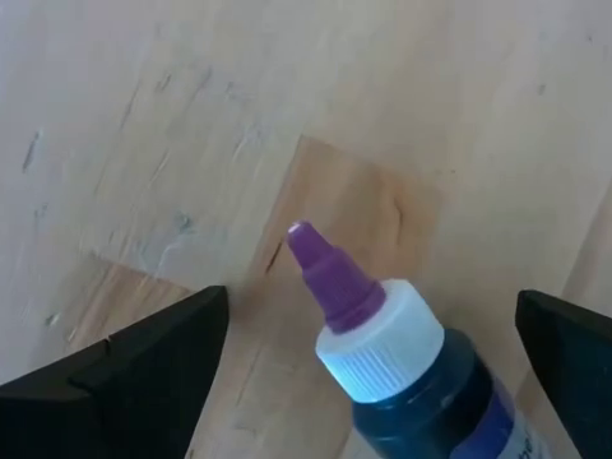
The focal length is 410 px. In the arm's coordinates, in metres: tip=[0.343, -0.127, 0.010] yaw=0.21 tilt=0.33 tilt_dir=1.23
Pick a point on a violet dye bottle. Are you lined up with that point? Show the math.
Violet dye bottle: at (416, 370)
Where the gripper would land: (374, 305)
Offset right in the image ≈ 0.001 m
Offset up in the image ≈ -0.007 m
Image right, in the arm's axes = (cos(yaw), sin(yaw)) = (cos(0.21), sin(0.21)) = (0.978, 0.208)
Image up, in the arm's axes = (-sin(yaw), cos(yaw)) = (-0.208, 0.978)
Move = offset right × image right + offset up × image up = 0.001 × (0.978, 0.208) + (-0.007) × (-0.208, 0.978) = (0.002, -0.007) m
New position = tip + move = (0.343, -0.127) + (0.002, -0.007) = (0.345, -0.134) m
Length of the move = √(0.002² + (-0.007)²) = 0.007 m
Lined up (within 0.02 m)? 0.007 < 0.02, so yes
